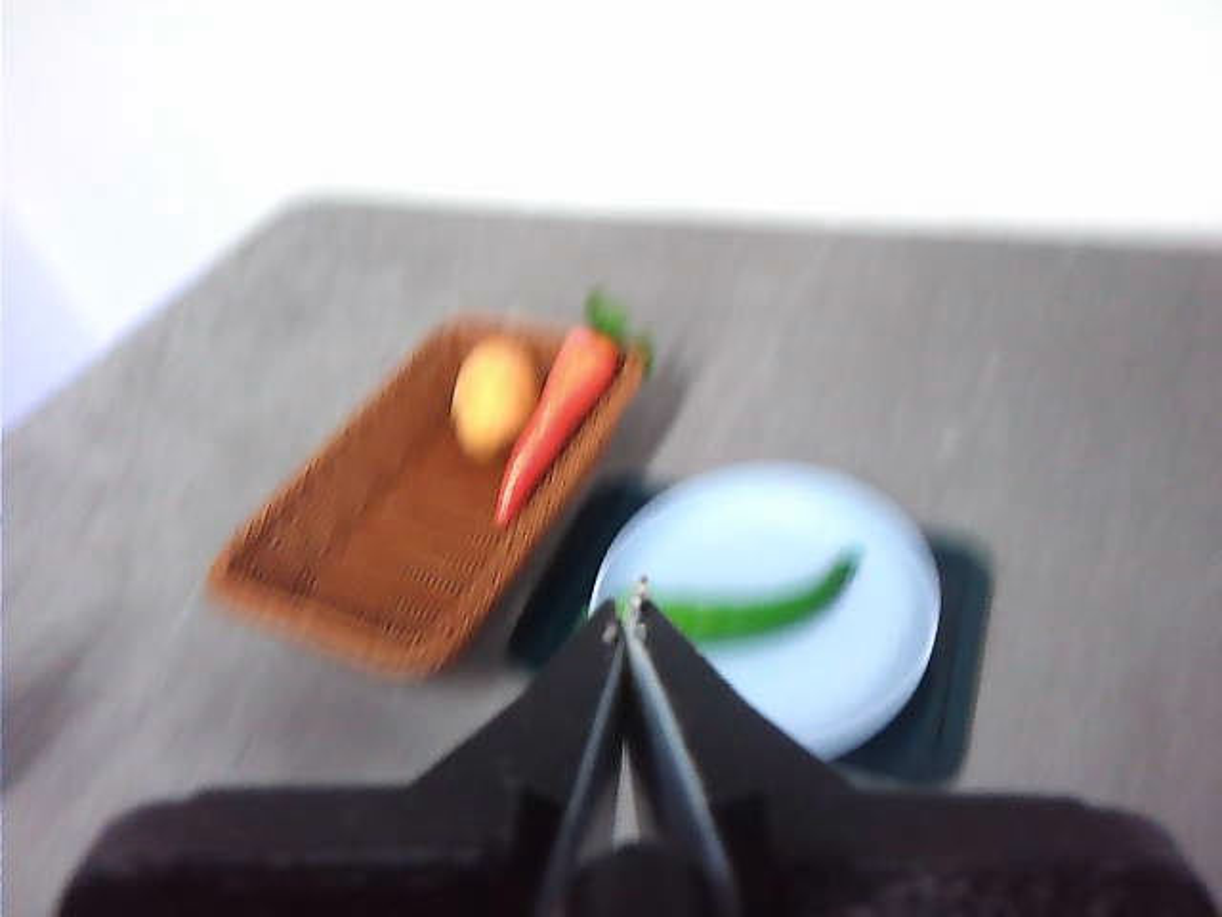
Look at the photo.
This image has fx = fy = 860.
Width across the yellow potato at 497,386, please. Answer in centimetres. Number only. 6.0
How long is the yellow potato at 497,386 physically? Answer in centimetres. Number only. 8.9
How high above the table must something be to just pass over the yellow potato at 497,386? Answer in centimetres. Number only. 7.7
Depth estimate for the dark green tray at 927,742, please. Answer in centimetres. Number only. 44.3
